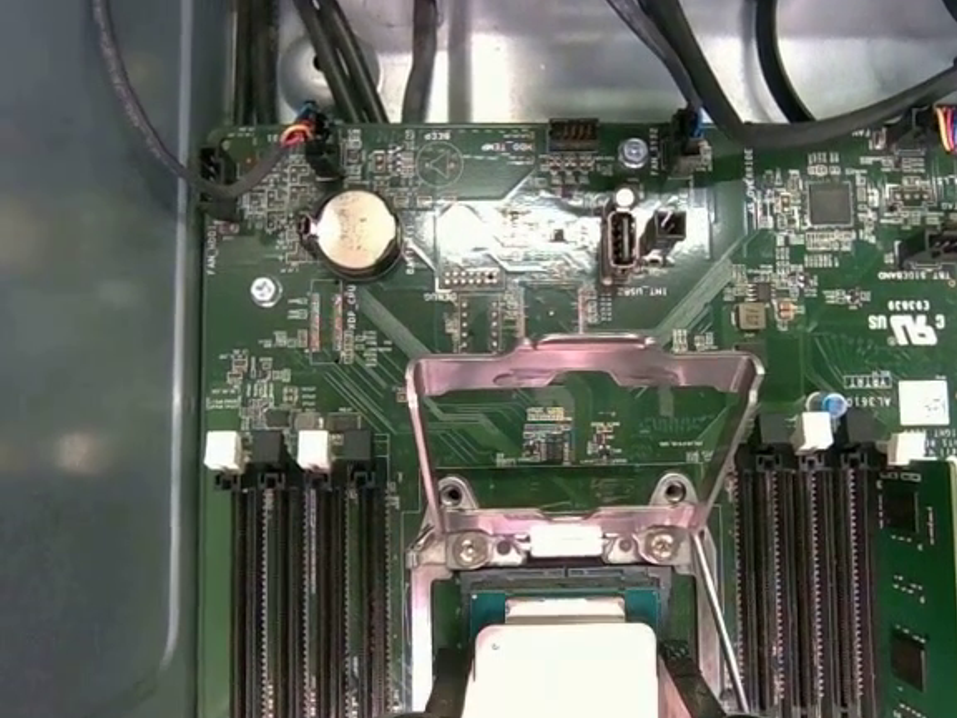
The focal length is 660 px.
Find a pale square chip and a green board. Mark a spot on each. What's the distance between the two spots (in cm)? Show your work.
Pale square chip: pixel (921, 398), depth ≈ 17.0 cm
Green board: pixel (785, 270), depth ≈ 17.1 cm
Difference across the image ≈ 4.8 cm
Depth difference = 17.1 − 17.0 = 0.1 cm
Total distance = √(difference across the image² + depth difference²) = √(4.8² + 0.1²) = 4.8 cm
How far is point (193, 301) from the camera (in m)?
0.164
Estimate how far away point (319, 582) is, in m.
0.160
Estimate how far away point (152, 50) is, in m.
0.148
